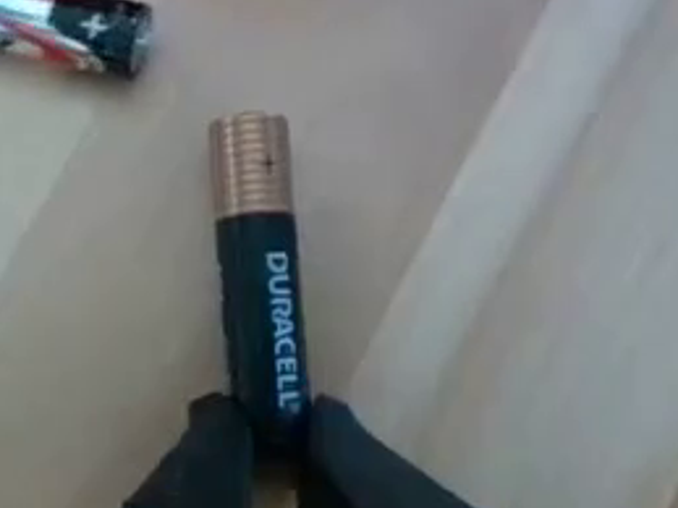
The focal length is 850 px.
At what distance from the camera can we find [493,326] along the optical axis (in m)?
0.102

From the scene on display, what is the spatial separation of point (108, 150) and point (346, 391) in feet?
0.129

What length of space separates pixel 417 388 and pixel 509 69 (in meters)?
0.039

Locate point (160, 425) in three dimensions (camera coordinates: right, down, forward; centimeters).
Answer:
(-2.0, 2.0, 9.5)

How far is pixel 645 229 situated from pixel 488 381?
0.025 m

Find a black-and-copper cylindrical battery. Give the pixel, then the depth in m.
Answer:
(257, 271), 0.093 m

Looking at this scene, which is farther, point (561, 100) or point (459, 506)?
point (561, 100)

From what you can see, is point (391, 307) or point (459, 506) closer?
point (459, 506)

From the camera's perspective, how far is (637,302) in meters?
0.105

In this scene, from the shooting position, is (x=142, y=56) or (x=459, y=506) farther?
(x=142, y=56)

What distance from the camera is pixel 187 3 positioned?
0.332 ft

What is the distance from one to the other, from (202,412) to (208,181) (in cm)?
2.7

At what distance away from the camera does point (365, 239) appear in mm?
101

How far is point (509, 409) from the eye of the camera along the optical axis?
3.97 inches

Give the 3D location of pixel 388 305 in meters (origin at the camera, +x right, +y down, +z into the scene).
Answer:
(0.005, 0.006, 0.100)

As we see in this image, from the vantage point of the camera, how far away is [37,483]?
92mm

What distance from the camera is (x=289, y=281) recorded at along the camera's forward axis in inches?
3.72

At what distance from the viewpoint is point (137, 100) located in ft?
0.324
